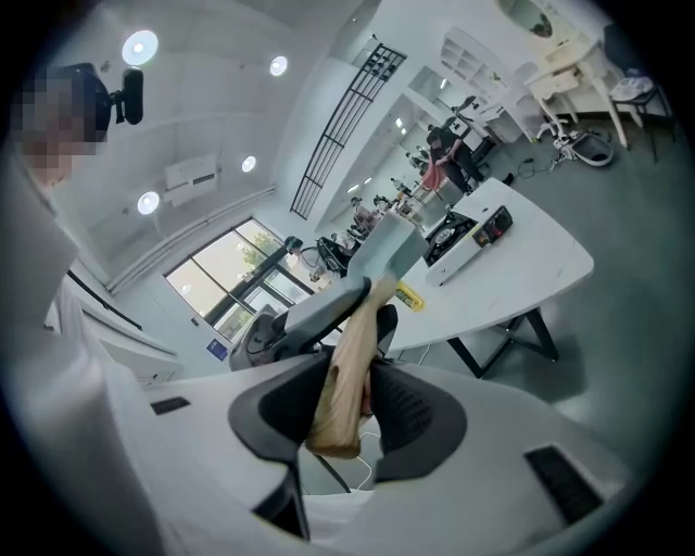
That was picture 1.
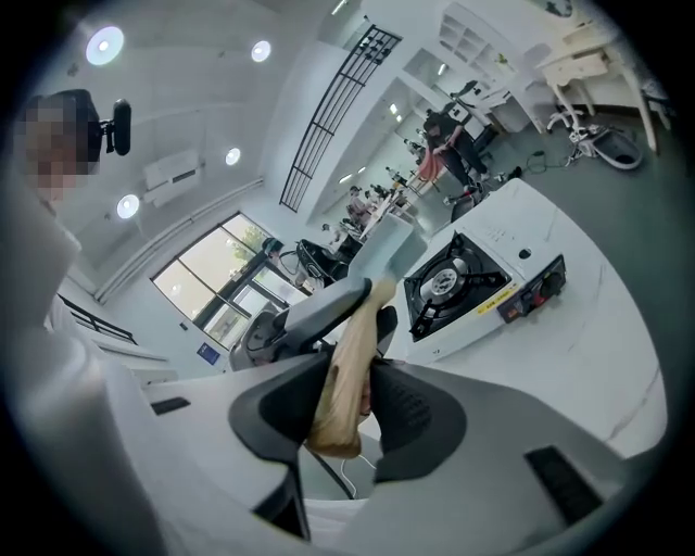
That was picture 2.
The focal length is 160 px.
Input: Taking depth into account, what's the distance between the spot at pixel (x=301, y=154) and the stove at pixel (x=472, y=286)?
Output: about 5.35 m
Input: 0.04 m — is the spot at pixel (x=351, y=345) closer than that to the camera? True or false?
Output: false
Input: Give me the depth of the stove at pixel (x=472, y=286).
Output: about 0.26 m
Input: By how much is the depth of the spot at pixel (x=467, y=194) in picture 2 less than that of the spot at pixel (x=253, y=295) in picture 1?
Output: 2.25 m
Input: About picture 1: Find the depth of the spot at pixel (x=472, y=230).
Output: about 0.41 m
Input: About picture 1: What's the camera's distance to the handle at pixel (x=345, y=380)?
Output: about 0.09 m
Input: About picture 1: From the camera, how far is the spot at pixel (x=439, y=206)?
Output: about 2.95 m
